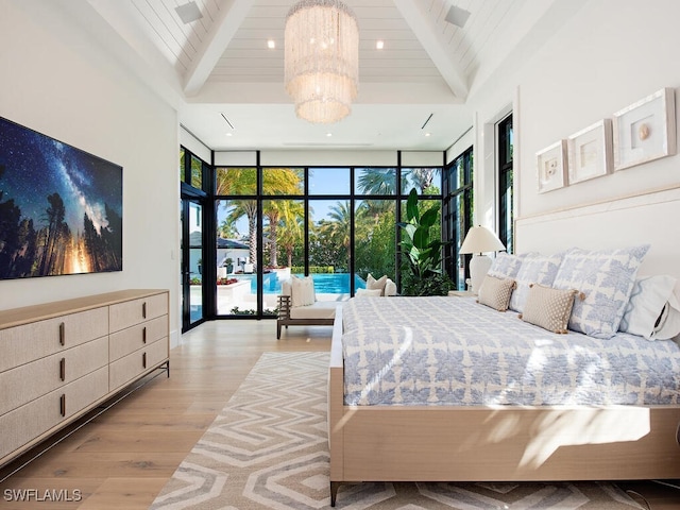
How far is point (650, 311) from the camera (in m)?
1.962
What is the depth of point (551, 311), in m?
2.172
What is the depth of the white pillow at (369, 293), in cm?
551.2
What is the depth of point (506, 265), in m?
3.322
